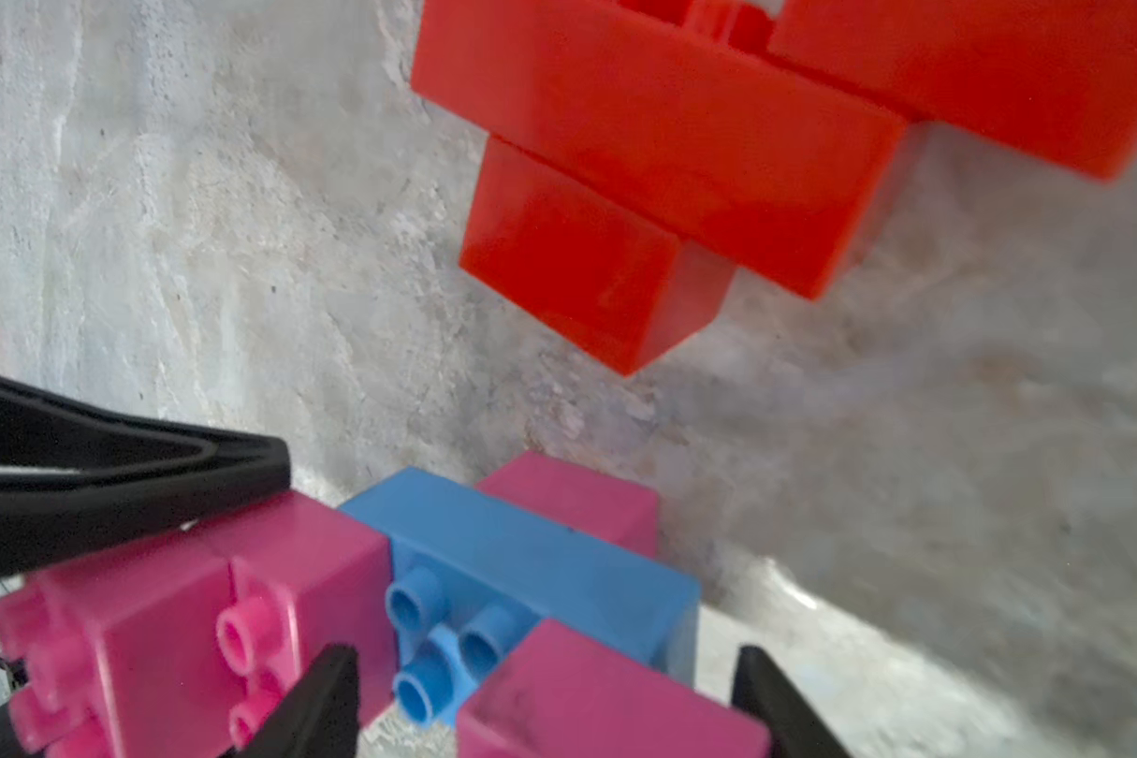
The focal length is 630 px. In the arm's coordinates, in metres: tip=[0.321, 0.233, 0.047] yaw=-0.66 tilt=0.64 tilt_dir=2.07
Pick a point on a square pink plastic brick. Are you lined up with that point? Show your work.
Square pink plastic brick: pixel (309, 563)
Where the gripper would land, going straight down: (661, 565)
Offset right in the picture ≈ -0.037 m
Offset up in the picture ≈ 0.015 m
Picture right, in the arm's axes = (cos(yaw), sin(yaw)) = (cos(-0.66), sin(-0.66)) = (0.790, -0.613)
Picture up, in the arm's axes = (-sin(yaw), cos(yaw)) = (0.613, 0.790)
Move = offset right * picture right + offset up * picture up = -0.037 * (0.790, -0.613) + 0.015 * (0.613, 0.790) = (-0.020, 0.035) m
Goal = tip + move = (0.321, 0.233) + (-0.020, 0.035) = (0.301, 0.268) m
Distance to move = sqrt((-0.020)^2 + 0.035^2) = 0.040 m
Lined up (within 0.02 m)? 0.040 >= 0.02, so no
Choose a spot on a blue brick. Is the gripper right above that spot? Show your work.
Blue brick: pixel (490, 567)
Where the gripper would land, going straight down: (661, 565)
Offset right in the picture ≈ -0.012 m
Offset up in the picture ≈ 0.015 m
Picture right, in the arm's axes = (cos(yaw), sin(yaw)) = (cos(-0.66), sin(-0.66)) = (0.790, -0.613)
Picture up, in the arm's axes = (-sin(yaw), cos(yaw)) = (0.613, 0.790)
Move = offset right * picture right + offset up * picture up = -0.012 * (0.790, -0.613) + 0.015 * (0.613, 0.790) = (0.000, 0.019) m
Goal = tip + move = (0.321, 0.233) + (0.000, 0.019) = (0.321, 0.252) m
Distance to move = sqrt(0.000^2 + 0.019^2) = 0.019 m
Lined up (within 0.02 m)? 0.019 < 0.02, so yes
